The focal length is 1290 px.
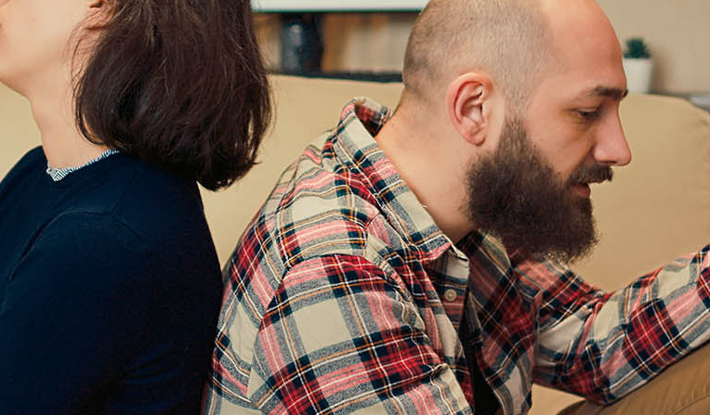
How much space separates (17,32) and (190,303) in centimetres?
30

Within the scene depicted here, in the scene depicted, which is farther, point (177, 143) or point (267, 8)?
point (267, 8)

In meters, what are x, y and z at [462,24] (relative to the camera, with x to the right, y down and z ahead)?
(0.11, -0.18, 1.31)

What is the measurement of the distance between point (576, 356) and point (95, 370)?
0.68 m

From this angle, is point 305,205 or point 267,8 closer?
point 305,205

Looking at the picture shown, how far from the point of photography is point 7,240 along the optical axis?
1223 mm

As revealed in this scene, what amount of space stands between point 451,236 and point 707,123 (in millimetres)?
707

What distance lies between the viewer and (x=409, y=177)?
131 cm

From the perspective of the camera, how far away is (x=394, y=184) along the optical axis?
1.24m

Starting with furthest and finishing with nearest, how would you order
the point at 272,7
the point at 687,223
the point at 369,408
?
1. the point at 272,7
2. the point at 687,223
3. the point at 369,408

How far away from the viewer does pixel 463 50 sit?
1297 mm

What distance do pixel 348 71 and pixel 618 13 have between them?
0.73 metres

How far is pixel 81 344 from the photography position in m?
1.02

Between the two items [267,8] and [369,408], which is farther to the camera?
[267,8]

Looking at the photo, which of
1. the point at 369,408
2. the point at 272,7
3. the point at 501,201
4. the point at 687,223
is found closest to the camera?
the point at 369,408

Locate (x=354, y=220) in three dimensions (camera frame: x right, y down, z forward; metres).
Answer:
(0.00, 0.01, 1.16)

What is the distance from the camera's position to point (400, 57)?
140 inches

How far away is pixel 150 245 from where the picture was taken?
1069mm

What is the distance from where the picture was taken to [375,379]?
108 cm

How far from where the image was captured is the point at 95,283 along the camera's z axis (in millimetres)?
1025

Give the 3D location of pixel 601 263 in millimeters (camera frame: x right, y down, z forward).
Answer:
(341, 77, 1802)

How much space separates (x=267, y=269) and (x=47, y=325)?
0.21 meters

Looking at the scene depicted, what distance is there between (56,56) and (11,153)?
0.59 meters
